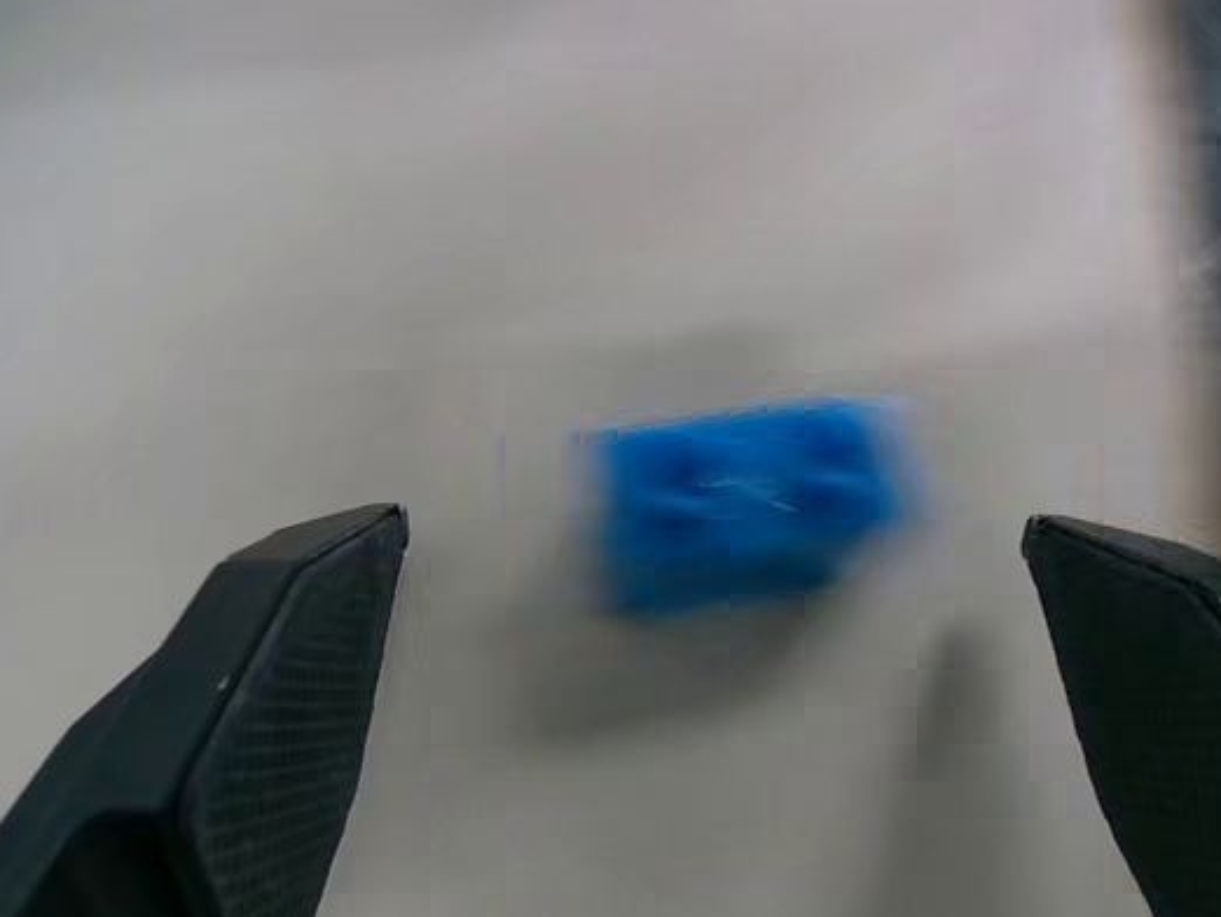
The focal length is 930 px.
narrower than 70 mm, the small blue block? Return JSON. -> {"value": true}
